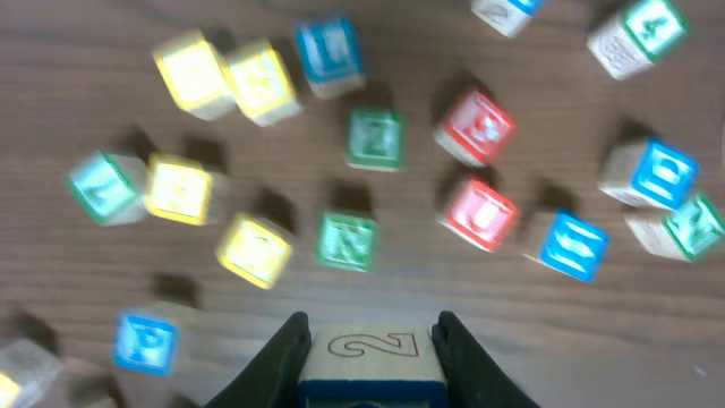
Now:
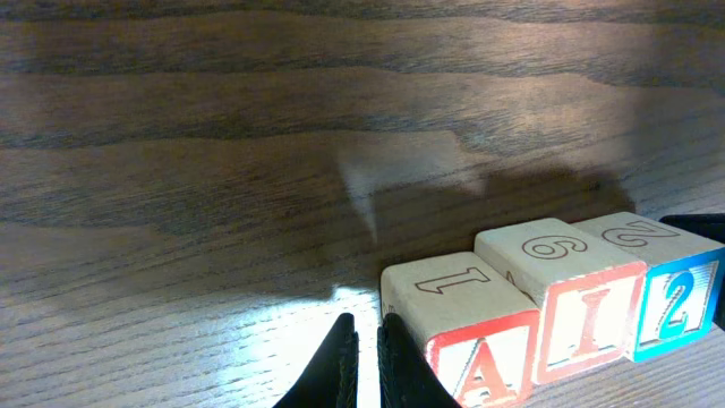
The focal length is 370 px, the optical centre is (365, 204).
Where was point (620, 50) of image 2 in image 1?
[561, 315]
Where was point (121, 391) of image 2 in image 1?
out of view
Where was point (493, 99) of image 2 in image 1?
[498, 329]
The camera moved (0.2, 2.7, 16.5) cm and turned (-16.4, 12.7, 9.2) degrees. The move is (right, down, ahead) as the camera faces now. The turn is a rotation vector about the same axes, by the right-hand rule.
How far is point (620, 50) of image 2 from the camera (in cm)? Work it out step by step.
Match in image 1: (561, 315)
Lens distortion: small
Without the rotation = (561, 315) rotated by (16.4, -12.7, -9.2) degrees = (467, 179)
Shift in x = 467 - 620 = -153 px
Pixels from centre = 467 - 365 = 102 px
Depth = (focal length * move right - pixels from centre * move ahead) / shift = (370 * 0.2 - 102 * 16.5) / (-153) = (74 - 1683) / (-153) = -1609 / (-153) = 10.5 cm
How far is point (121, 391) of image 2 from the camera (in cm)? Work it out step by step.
Match in image 1: out of view, so can't triangulate
Estimated depth ≈ 9.7 cm
